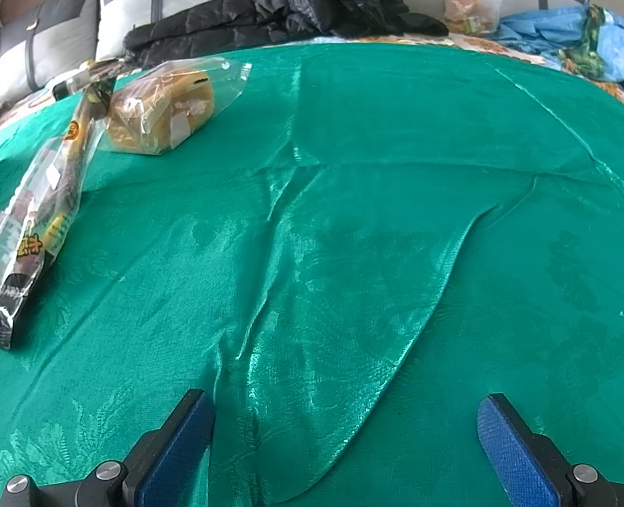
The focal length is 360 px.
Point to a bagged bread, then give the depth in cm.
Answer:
[165, 106], 21.3 cm

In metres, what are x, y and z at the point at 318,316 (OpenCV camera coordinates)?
(0.002, 0.024, 0.133)

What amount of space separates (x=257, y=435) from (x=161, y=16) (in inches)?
49.75

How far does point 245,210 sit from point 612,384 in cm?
19.0

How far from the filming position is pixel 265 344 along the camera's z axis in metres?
0.126

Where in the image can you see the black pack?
[20,275]

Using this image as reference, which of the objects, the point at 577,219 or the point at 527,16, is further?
the point at 527,16

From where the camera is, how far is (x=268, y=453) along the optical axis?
9.9 centimetres

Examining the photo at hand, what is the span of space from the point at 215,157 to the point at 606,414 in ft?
0.833

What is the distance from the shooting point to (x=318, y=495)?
0.289 feet

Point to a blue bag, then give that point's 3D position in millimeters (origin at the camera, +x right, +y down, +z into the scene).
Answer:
(567,36), at (836, -792, 821)

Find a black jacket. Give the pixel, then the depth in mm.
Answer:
(300,7), 729 mm

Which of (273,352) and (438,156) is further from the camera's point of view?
(438,156)

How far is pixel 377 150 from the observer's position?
8.51 inches

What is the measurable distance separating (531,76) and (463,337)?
0.430 metres

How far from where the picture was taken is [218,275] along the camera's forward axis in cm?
15.3

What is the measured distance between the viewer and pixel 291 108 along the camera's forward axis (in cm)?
27.4

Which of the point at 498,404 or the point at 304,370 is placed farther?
the point at 304,370

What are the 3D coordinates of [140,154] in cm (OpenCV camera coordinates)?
(-13.3, -8.0, 24.8)

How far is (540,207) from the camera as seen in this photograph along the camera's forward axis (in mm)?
171

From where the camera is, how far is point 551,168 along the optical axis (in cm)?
20.1
